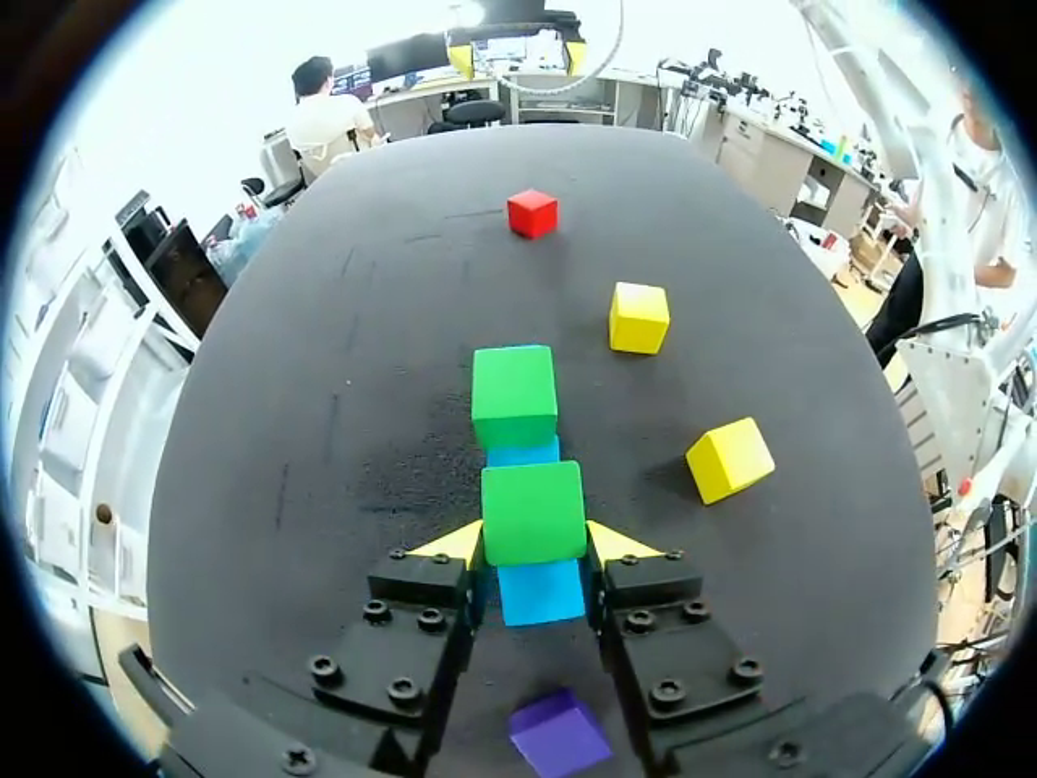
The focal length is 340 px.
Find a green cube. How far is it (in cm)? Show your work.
Location: (535, 522)
Opposite edges: (483, 518), (583, 510)
Span in pixels = √((583 − 483)² + (518 − 510)²) = 100 px
Actual span ≈ 3.0 cm
Depth = focal length × actual span ÷ span in pixels = 340 × 3.0 ÷ 100 = 10.2 cm
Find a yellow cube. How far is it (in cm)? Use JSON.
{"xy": [729, 457], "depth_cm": 13.7}
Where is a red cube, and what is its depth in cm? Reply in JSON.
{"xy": [530, 209], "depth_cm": 24.4}
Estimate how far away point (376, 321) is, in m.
0.222
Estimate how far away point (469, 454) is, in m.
0.172
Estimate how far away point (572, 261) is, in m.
0.252
